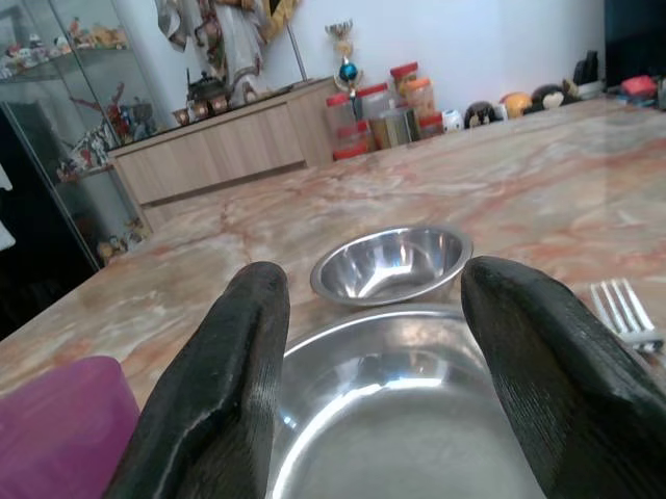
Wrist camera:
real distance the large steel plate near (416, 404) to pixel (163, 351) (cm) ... 25
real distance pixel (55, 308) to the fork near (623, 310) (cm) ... 67
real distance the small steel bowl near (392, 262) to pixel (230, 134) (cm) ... 88
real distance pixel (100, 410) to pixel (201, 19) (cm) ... 137
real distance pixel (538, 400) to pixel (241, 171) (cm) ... 114
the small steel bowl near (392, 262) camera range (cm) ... 36
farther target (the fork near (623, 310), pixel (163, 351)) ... pixel (163, 351)
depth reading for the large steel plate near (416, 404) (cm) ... 24
